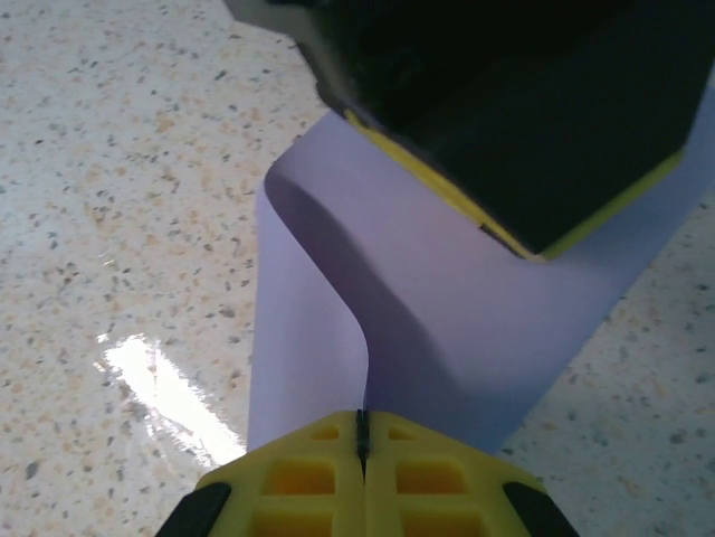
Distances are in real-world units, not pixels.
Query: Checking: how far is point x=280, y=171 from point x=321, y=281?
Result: 3.7 centimetres.
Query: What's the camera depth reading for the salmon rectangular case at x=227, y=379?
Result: Salmon rectangular case not found.
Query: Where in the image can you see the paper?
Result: x=469, y=312
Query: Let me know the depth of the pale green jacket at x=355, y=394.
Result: Not found.
